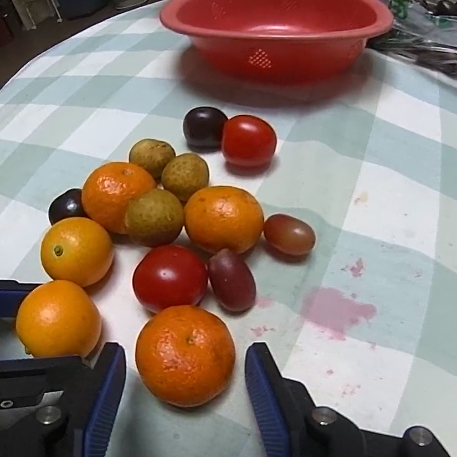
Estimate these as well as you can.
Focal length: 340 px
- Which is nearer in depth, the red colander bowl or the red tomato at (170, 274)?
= red tomato
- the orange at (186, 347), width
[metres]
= 0.037
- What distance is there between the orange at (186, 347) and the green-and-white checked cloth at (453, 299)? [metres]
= 0.133
